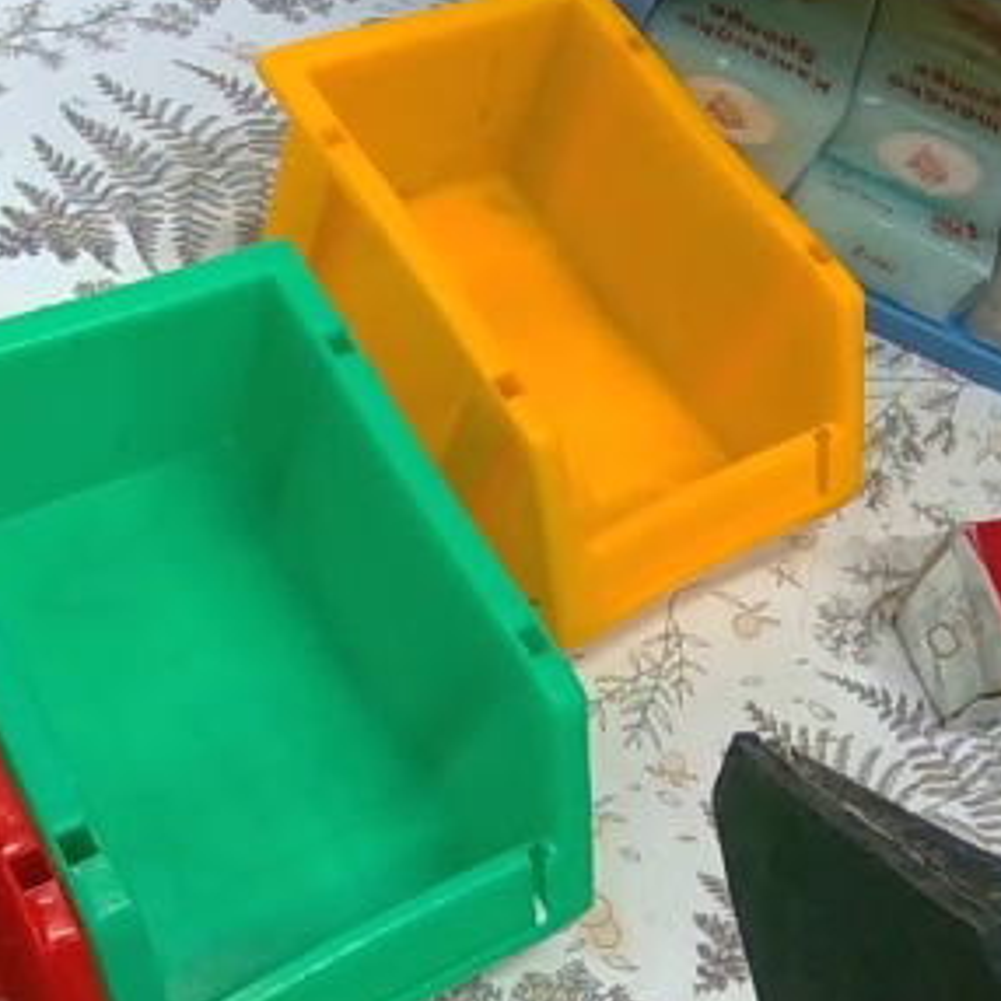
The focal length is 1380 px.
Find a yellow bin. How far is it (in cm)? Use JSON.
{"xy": [607, 327], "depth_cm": 45.9}
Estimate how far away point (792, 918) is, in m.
0.127
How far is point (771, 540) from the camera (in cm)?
40.6
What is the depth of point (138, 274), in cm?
43.4
